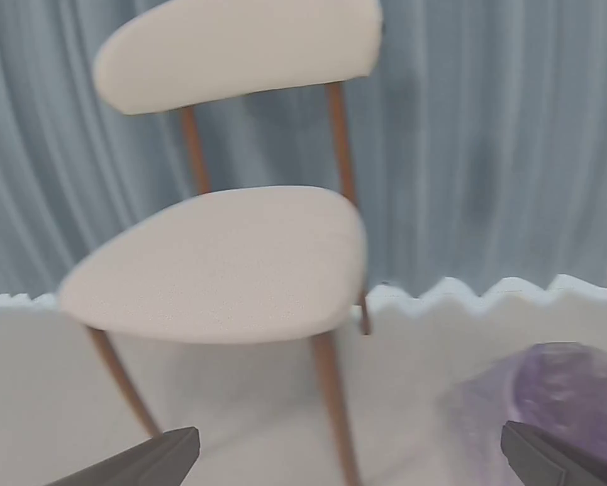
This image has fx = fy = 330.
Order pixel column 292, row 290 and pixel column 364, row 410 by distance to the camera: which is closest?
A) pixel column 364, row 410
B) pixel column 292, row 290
B) pixel column 292, row 290
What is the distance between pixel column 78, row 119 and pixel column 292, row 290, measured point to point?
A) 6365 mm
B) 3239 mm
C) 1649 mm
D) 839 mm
D) 839 mm
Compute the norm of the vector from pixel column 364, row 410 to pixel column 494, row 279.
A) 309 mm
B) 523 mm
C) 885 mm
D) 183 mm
B) 523 mm
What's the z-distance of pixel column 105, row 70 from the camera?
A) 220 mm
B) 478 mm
B) 478 mm
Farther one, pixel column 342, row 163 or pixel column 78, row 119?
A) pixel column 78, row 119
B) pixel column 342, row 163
A) pixel column 78, row 119
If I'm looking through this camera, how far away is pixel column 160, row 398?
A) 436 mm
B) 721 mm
B) 721 mm
